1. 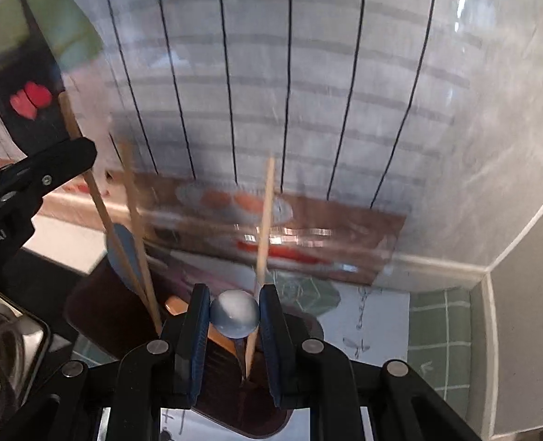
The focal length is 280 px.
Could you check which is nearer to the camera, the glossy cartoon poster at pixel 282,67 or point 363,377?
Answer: Point 363,377 sits closer.
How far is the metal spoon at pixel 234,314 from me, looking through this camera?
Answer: Its depth is about 10.4 cm.
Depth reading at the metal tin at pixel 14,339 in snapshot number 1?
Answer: 22.9 cm or so.
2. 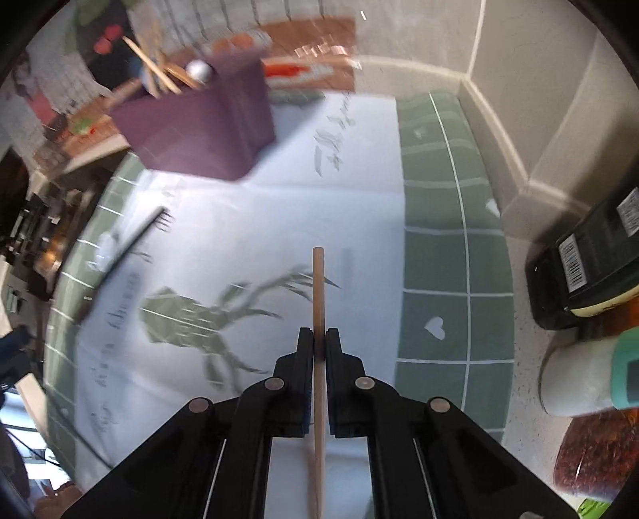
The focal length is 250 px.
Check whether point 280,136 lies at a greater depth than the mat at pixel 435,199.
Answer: Yes
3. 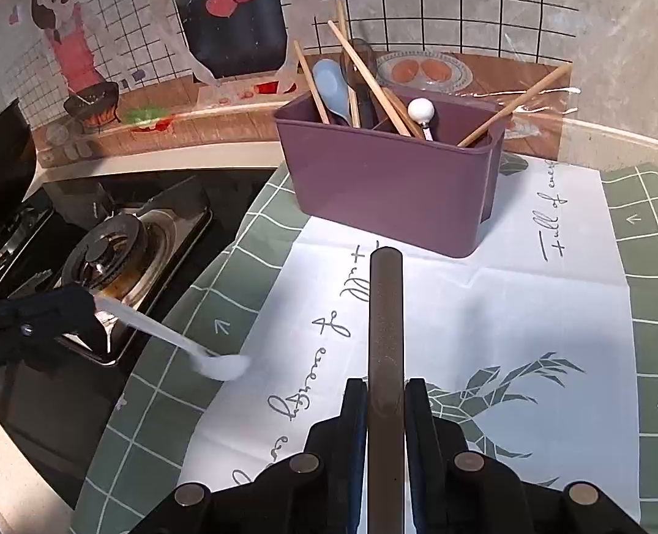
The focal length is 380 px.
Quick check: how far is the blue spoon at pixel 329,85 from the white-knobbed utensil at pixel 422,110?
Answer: Looks like 9.7 cm.
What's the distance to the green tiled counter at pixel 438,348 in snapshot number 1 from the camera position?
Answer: 25.3 cm from the camera.
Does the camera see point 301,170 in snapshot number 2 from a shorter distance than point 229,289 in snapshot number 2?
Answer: No
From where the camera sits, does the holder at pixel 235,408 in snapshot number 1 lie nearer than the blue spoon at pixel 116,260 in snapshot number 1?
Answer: Yes
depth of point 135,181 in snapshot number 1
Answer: 27.3 cm.
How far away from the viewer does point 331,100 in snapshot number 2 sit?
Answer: Estimated at 25.5 cm.
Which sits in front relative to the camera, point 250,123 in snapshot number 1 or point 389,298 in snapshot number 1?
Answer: Point 250,123 in snapshot number 1 is nearer the lens.
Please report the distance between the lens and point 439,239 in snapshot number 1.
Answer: I'd estimate 25.2 cm.
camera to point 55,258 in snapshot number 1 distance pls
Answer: I'd say 31.8 cm.
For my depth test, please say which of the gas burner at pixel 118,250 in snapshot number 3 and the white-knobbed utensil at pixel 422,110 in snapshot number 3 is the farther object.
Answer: My answer is the gas burner.
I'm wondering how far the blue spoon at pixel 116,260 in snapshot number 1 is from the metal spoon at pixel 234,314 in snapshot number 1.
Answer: It comes to 15.1 cm.
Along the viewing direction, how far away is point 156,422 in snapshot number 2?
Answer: Somewhere near 13.1 cm.
